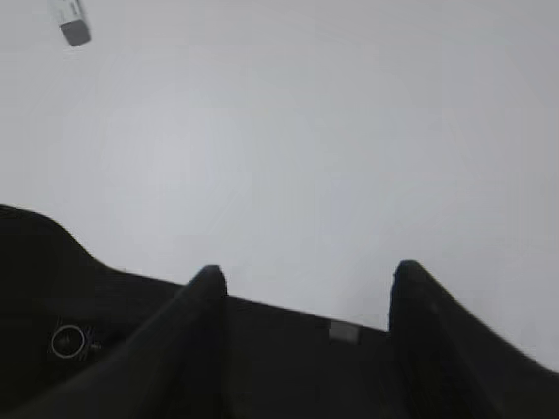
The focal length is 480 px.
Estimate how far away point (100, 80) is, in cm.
32.7
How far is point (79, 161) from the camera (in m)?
0.314
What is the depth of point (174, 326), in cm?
8.8
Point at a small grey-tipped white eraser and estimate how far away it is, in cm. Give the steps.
Pixel: (69, 12)
Endpoints: (56, 17), (82, 8)
Size in pixels = √((82 − 56)² + (17 − 8)²) = 28 px
Real size ≈ 1.8 cm
Distance from the camera = focal length × real size / size in pixels = 480 × 1.8 / 28 = 30.9 cm
